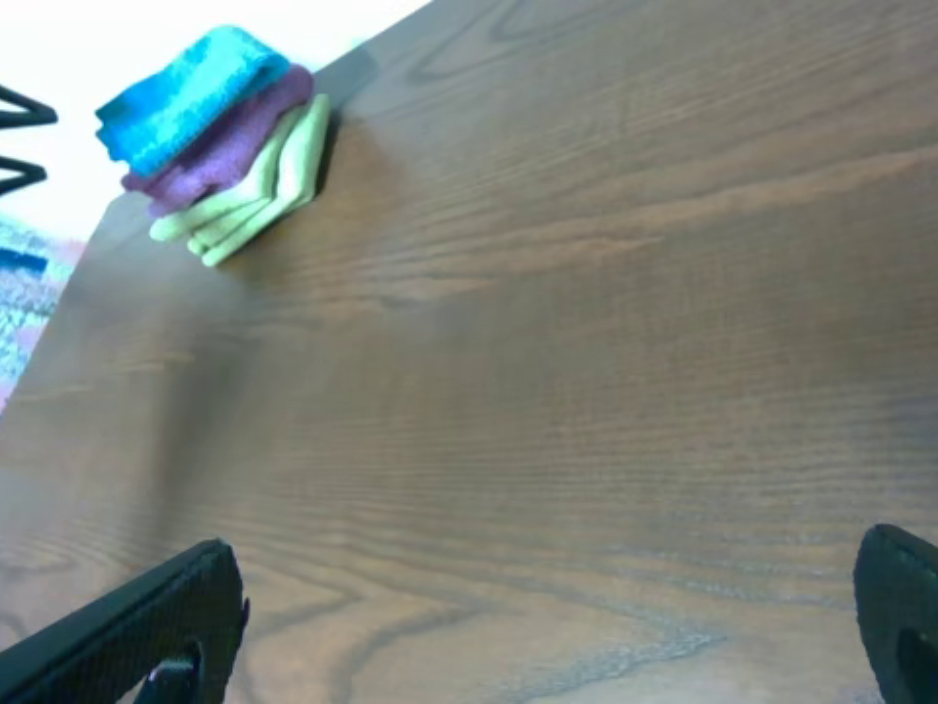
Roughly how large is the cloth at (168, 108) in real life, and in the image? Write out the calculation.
True size ≈ 16.5 cm
Endpoints: (109, 154), (257, 41)
Size in the image = sqrt((257 - 109)^2 + (154 - 41)^2) = 186 px
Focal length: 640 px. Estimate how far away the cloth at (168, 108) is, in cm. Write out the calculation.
Distance = focal length * true size / size in the image = 640 * 16.5 / 186 = 56.8 cm
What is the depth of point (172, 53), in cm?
77.0
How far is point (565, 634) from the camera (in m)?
0.257
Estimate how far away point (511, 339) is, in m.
0.346
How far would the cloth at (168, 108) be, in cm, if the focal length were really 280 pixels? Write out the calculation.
Distance = focal length * true size / size in the image = 280 * 16.5 / 186 = 24.8 cm
